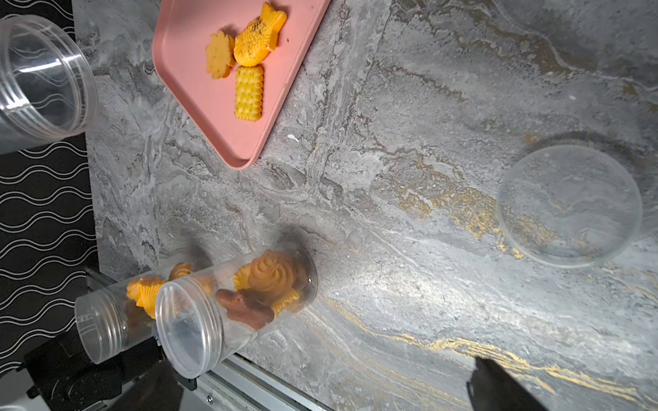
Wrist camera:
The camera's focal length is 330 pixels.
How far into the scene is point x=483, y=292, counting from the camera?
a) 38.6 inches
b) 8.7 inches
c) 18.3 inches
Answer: b
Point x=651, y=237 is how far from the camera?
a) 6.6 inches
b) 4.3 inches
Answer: a
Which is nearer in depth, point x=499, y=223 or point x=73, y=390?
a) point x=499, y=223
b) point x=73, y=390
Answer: a
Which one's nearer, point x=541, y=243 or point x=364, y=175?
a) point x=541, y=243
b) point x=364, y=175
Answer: a
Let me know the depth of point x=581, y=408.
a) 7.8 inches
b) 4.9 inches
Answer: a
